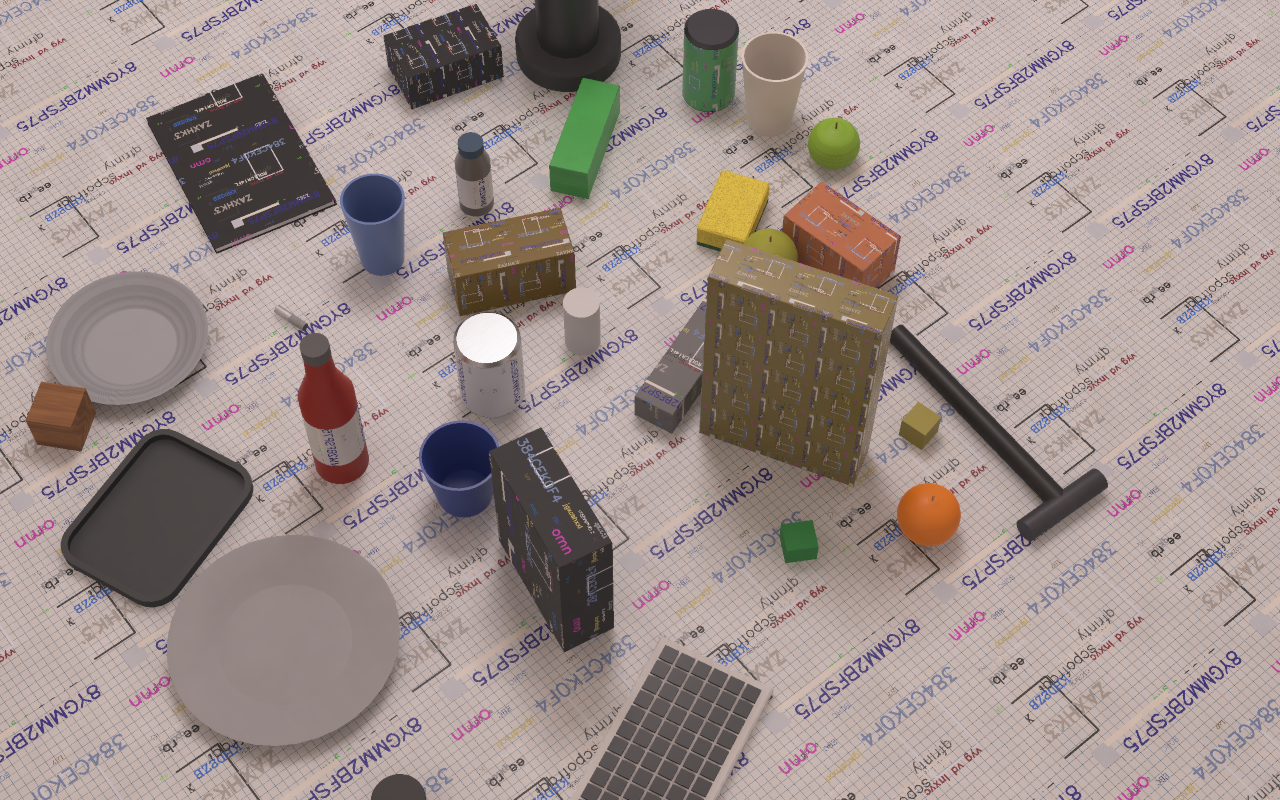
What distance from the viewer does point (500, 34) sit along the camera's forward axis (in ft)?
8.44

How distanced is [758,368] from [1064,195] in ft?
1.83

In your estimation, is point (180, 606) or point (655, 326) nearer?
point (180, 606)

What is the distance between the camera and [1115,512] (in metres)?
2.20

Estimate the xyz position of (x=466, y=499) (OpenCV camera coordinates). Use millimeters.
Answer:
(-185, 106, 2146)

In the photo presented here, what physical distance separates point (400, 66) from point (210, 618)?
29.29 inches

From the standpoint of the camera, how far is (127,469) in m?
2.22

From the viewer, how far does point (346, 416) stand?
2115mm

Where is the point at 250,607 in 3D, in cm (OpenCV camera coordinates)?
(-41.3, 22.0, 213.2)

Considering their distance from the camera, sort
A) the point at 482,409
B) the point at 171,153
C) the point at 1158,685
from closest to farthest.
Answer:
1. the point at 1158,685
2. the point at 482,409
3. the point at 171,153

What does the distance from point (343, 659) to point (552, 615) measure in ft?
0.74

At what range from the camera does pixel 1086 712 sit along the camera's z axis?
2.08 metres

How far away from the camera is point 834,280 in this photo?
199.9cm

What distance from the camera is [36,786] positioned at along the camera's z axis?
79.88 inches

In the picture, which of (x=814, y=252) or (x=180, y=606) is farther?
(x=814, y=252)

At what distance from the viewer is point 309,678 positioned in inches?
82.24

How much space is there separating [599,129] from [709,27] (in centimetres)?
18.0

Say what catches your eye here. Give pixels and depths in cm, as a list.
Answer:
- plate [127, 337]: 231.6 cm
- sponge [732, 210]: 237.9 cm
